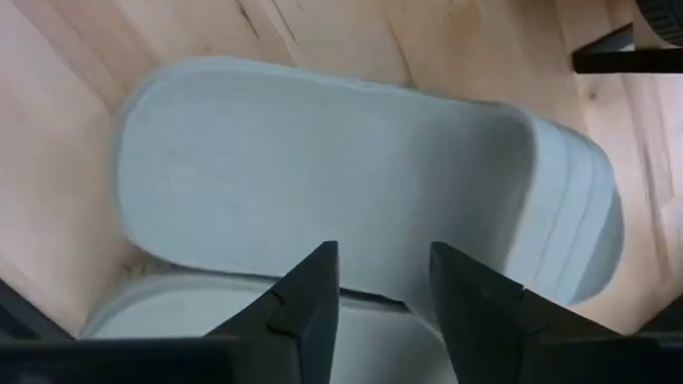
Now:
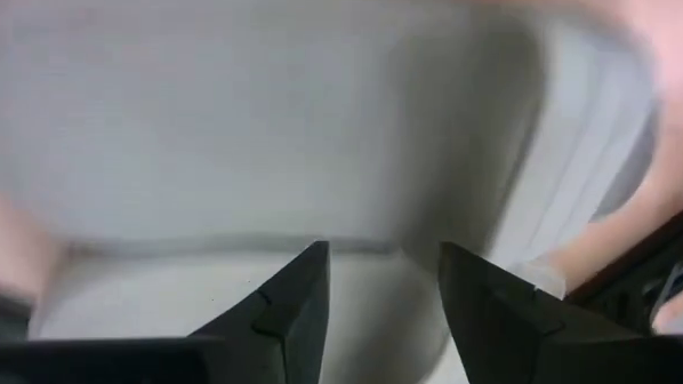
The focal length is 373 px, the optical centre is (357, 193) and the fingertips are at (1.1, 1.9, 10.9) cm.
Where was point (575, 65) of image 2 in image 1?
[555, 146]
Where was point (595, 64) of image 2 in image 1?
[570, 147]
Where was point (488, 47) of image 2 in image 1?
[488, 135]
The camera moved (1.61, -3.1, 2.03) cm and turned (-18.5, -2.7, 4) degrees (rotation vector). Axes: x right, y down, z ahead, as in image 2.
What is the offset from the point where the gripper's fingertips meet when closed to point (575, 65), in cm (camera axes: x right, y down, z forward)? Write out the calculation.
In image 1: (555, 146)
Lens distortion: small
With the camera's turn undone = (555, 146) rotated by (18.5, 2.7, -4) degrees = (593, -7)
Disparity in y = -7 − 65 = -72 px
Pixels from centre = -7 − 193 = -200 px
Depth = (focal length × move down − pixels from centre × move ahead) ÷ disparity = (373 × (-3.1) − (-200) × 2.03) ÷ (-72) = (-1156.3 − (-406)) ÷ (-72) = -750.3 ÷ (-72) = 10.4 cm
Right of the camera = (x − centre x) × depth ÷ focal length = (575 − 357) × 10.4 ÷ 373 = 6.1 cm
Down from the camera = (y − centre y) × depth ÷ focal length = (65 − 193) × 10.4 ÷ 373 = -3.6 cm
Offset = (right, down, depth) − fingertips = (6.1, -3.6, 10.4) − (1.1, 1.9, 10.9) = (5.0, -5.5, -0.5) cm
Would closing now pinch that exact spot? no
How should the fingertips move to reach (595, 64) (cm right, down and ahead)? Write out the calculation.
In image 1: (570, 147)
Lens distortion: small
With the camera's turn undone = (570, 147) rotated by (18.5, 2.7, -4) degrees = (610, -7)
Disparity in y = -7 − 64 = -71 px
Pixels from centre = -7 − 193 = -200 px
Depth = (focal length × move down − pixels from centre × move ahead) ÷ disparity = (373 × (-3.1) − (-200) × 2.03) ÷ (-71) = (-1156.3 − (-406)) ÷ (-71) = -750.3 ÷ (-71) = 10.6 cm
Right of the camera = (x − centre x) × depth ÷ focal length = (595 − 357) × 10.6 ÷ 373 = 6.8 cm
Down from the camera = (y − centre y) × depth ÷ focal length = (64 − 193) × 10.6 ÷ 373 = -3.7 cm
Offset = (right, down, depth) − fingertips = (6.8, -3.7, 10.6) − (1.1, 1.9, 10.9) = (5.7, -5.6, -0.3) cm
Would closing now pinch that exact spot? no
